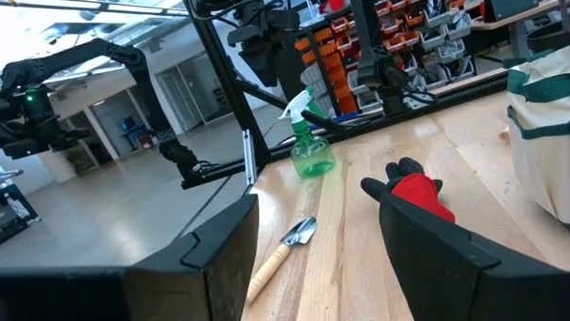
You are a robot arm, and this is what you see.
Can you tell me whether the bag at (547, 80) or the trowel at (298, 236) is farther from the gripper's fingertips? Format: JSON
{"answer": "trowel"}

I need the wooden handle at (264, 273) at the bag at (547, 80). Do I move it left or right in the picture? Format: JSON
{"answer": "right"}

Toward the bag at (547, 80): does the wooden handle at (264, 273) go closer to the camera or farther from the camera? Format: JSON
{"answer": "closer"}

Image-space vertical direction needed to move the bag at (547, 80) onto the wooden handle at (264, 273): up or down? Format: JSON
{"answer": "down"}

